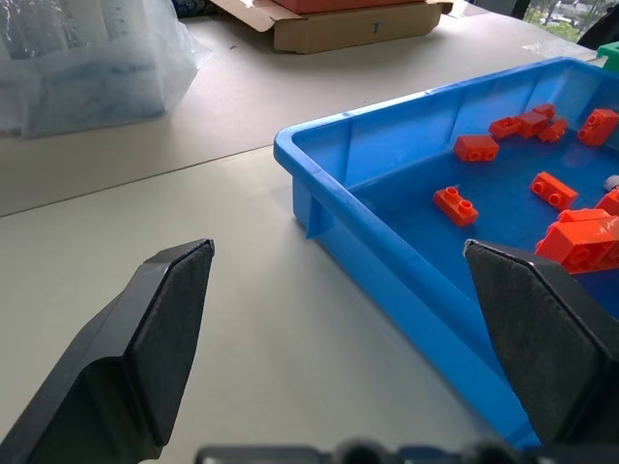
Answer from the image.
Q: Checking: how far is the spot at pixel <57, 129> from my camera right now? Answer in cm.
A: 30.7
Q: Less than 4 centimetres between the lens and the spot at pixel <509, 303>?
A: no
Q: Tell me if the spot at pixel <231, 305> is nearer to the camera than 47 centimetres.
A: yes
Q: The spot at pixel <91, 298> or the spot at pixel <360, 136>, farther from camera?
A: spot at pixel <360, 136>
